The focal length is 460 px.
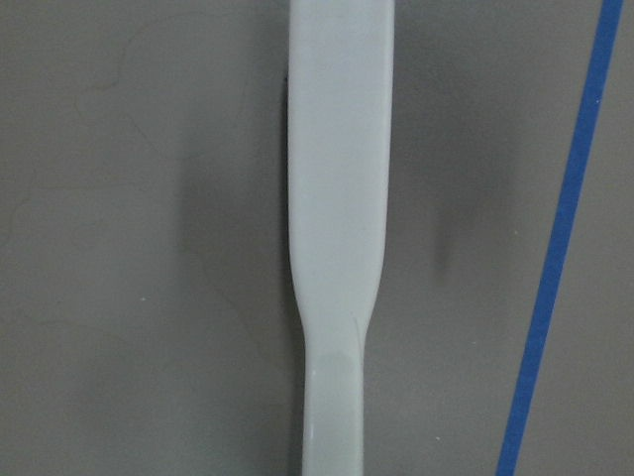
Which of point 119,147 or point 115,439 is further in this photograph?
point 115,439

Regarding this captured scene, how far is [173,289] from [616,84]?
0.795 ft

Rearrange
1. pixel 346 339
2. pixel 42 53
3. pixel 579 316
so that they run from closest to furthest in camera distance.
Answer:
pixel 346 339 → pixel 42 53 → pixel 579 316

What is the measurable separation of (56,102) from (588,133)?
10.28 inches

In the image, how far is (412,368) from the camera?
243mm

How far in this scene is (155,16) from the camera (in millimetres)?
216

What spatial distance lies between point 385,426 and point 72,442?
0.558 ft

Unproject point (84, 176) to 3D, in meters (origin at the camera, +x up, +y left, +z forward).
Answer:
(0.030, 0.116, 0.228)

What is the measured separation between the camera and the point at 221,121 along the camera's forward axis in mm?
224

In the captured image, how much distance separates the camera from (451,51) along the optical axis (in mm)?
220

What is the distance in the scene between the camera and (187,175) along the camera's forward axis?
8.96 inches

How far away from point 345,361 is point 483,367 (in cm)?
9.0

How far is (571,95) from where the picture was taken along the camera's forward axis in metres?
0.22

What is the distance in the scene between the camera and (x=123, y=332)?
0.24 m

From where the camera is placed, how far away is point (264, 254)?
0.23 m

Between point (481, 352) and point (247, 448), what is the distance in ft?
0.45

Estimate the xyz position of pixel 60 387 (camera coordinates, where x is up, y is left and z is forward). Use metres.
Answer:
(-0.080, 0.137, 0.244)

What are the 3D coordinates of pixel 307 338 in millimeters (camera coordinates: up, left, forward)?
(-45, 5, 201)

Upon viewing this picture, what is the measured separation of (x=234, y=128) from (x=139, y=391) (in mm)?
147

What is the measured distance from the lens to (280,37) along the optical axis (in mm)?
218

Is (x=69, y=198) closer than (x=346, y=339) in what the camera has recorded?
No

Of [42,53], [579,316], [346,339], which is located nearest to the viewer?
[346,339]

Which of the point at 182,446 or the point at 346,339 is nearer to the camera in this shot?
the point at 346,339
